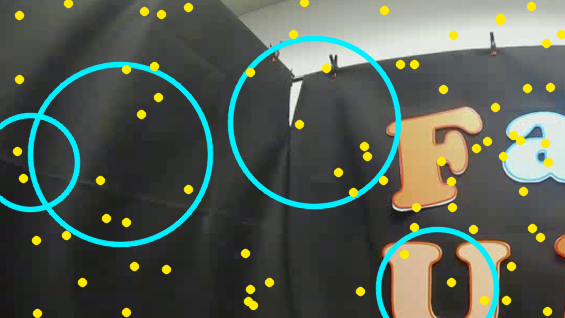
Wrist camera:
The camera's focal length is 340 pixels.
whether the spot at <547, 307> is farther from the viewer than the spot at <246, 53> no
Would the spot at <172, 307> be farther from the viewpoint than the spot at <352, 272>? no
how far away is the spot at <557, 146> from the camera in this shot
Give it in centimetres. roughly 60.6 cm
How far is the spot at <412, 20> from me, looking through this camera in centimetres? roughly 179.0 cm
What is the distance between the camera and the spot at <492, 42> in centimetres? roughly 82.5 cm
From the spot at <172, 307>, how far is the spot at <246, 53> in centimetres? roughly 77.0 cm
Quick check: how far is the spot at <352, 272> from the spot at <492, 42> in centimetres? roughly 86.9 cm
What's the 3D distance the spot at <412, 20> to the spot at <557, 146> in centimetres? roughly 149.9 cm
